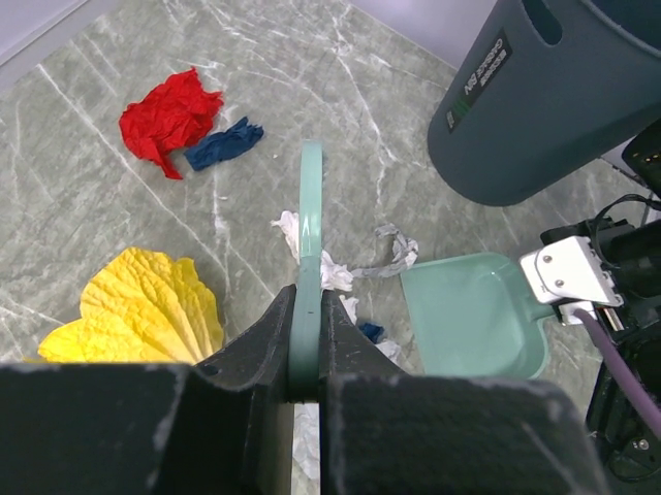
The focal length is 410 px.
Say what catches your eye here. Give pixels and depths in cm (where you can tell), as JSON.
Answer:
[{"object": "napa cabbage", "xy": [145, 308], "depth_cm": 28.2}, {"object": "hand brush", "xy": [311, 207]}, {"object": "red wad", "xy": [170, 114], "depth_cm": 42.4}, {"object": "dark bin", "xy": [558, 93], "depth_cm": 31.1}, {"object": "white paper scraps", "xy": [337, 274], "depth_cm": 40.9}, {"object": "table", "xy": [83, 207], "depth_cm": 39.7}]

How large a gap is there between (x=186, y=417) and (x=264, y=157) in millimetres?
439

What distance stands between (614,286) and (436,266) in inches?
6.72

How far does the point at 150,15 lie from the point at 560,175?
1.663 ft

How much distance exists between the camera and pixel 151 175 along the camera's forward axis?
16.58 inches

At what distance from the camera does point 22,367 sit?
0.036 m

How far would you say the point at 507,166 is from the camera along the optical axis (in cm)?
40.7

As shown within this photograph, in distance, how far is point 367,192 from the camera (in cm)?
46.3

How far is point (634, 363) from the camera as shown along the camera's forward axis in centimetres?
43.6

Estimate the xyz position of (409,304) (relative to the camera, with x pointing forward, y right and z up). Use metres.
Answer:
(0.427, 0.085, -0.058)

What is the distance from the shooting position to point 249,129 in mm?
434

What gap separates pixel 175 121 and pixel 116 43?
147mm

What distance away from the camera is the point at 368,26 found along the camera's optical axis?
54.9cm

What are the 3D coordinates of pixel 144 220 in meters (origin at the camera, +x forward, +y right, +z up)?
(0.405, -0.186, 0.030)

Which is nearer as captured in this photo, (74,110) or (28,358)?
(28,358)

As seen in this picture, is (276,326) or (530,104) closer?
(276,326)

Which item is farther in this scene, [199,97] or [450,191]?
[450,191]

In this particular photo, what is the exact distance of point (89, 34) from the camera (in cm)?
46.3
